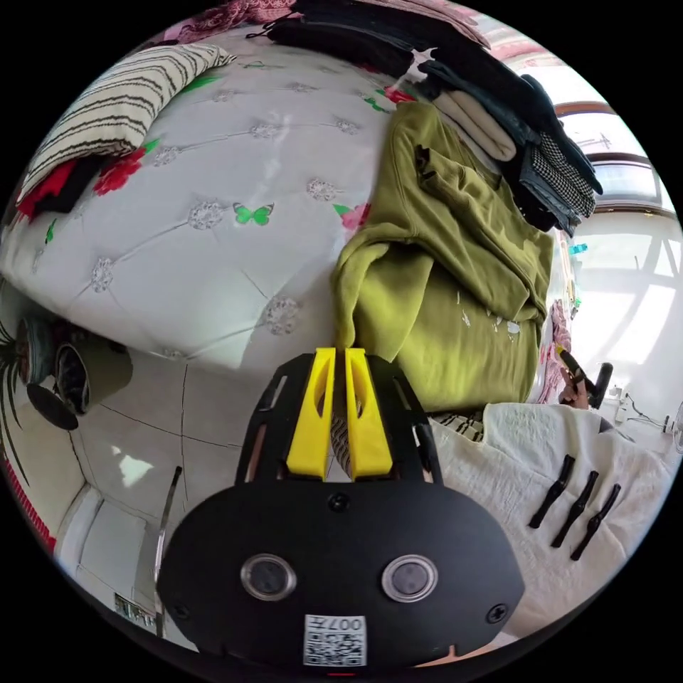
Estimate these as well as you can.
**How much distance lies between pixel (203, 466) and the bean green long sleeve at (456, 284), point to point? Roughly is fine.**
46 inches

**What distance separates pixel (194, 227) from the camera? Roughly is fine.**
5 inches

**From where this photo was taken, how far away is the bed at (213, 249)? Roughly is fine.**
5 inches

